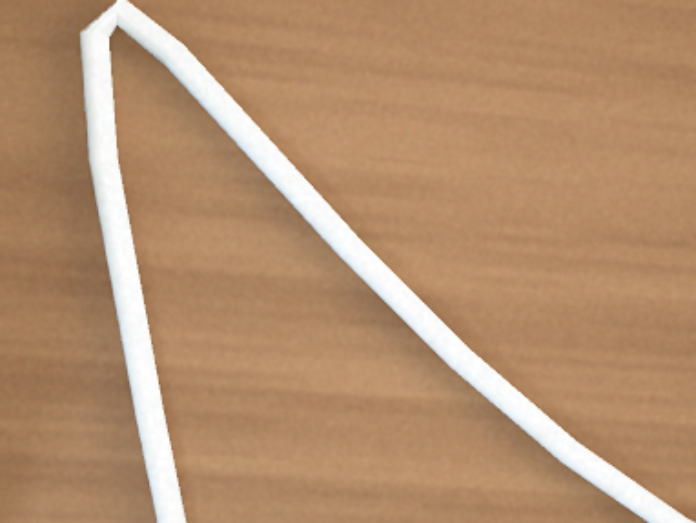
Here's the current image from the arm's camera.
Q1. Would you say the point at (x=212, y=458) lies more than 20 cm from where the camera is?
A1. no

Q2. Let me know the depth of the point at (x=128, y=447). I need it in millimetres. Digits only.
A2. 114

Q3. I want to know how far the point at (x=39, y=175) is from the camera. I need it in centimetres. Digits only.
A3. 11

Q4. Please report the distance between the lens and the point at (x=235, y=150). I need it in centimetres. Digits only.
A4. 12

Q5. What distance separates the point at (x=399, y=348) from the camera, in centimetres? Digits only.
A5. 12

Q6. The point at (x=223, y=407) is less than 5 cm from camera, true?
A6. no

